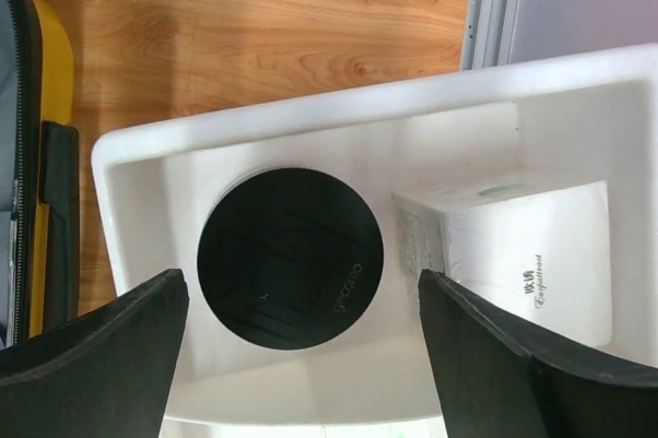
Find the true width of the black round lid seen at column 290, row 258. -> Approx. 6.3 centimetres.
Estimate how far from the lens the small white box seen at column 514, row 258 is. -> Approx. 14.8 centimetres.
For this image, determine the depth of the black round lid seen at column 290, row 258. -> Approx. 15.8 centimetres.
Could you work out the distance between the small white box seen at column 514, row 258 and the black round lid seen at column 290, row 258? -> Approx. 7.2 centimetres.
